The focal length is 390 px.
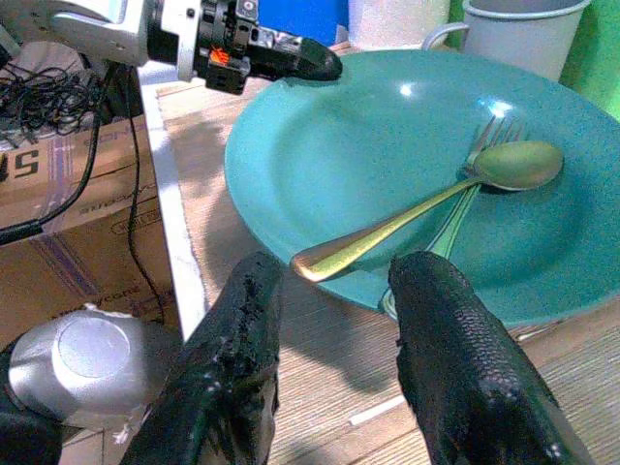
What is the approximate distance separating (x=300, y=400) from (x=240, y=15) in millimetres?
233

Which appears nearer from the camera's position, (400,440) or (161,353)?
(400,440)

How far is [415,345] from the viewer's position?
0.079 meters

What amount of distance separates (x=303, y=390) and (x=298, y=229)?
0.082 metres

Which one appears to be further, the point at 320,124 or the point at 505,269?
the point at 320,124

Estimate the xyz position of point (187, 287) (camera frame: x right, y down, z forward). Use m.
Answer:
(-0.064, 0.030, 0.207)

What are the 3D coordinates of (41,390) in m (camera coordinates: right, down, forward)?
(-0.215, 0.128, 0.314)

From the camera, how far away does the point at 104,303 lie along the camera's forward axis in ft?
2.316

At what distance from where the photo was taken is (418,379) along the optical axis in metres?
0.075

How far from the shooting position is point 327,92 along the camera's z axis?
285mm

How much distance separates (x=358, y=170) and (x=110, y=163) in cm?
61.0

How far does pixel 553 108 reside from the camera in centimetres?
23.9

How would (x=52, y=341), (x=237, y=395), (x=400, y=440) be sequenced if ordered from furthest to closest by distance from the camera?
(x=52, y=341) → (x=400, y=440) → (x=237, y=395)

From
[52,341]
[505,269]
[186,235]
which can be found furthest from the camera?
[52,341]

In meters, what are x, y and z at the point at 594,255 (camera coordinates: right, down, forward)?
(0.120, 0.011, 0.167)

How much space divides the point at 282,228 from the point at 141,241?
515 mm

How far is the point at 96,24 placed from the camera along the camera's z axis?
23.9cm

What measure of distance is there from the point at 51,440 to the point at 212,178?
257mm

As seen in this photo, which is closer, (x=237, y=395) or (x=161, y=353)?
(x=237, y=395)

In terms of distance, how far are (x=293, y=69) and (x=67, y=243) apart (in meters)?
0.515

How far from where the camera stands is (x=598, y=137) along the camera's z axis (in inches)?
8.30

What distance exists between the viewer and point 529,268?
177 mm

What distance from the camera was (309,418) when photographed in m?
0.150
